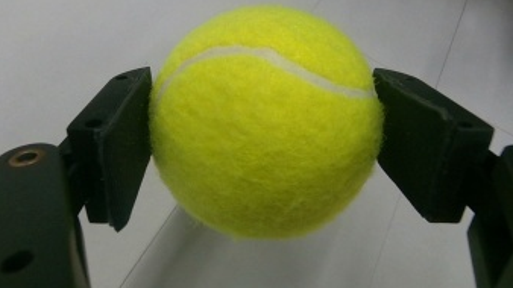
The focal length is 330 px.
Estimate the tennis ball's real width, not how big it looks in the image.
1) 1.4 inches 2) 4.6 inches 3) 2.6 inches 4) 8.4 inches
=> 3
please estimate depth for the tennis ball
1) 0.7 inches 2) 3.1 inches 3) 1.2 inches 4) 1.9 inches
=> 2
